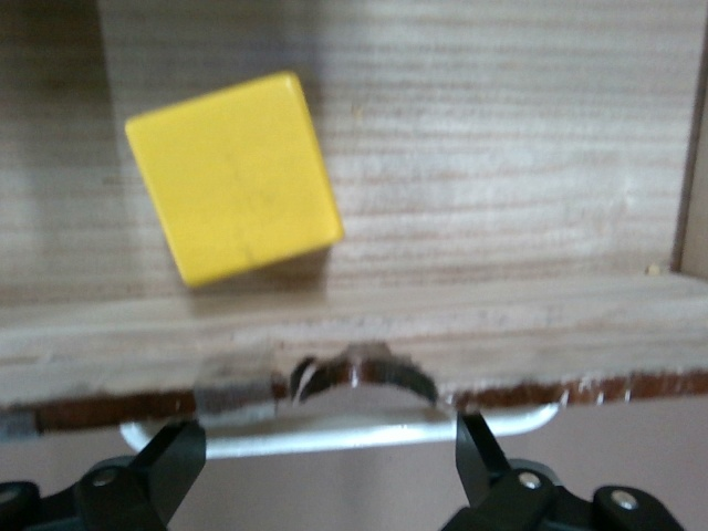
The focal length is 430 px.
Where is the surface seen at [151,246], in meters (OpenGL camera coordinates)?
(-0.080, 0.009, -0.165)

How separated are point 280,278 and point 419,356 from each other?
0.226ft

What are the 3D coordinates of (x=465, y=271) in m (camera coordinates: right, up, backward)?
(0.045, -0.001, -0.180)

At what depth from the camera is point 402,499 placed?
0.330m

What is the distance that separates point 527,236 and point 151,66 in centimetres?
16.0

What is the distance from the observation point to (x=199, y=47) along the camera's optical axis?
0.154 metres

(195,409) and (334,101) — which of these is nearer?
(195,409)

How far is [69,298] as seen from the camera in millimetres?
164

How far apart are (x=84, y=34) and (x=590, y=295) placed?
0.678 ft

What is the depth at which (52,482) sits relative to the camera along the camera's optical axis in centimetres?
23.5

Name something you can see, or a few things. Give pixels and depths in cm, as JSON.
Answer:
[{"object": "handle", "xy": [344, 433], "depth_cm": 15.7}]

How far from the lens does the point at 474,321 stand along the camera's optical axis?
0.479 feet

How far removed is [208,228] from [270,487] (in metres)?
0.266

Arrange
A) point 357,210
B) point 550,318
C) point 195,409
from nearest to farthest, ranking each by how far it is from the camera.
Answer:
point 195,409 < point 550,318 < point 357,210

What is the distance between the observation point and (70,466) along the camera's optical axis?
23.4 centimetres

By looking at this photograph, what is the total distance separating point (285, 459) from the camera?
0.316 meters

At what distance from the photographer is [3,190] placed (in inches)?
6.15

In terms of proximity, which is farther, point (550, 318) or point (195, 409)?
point (550, 318)
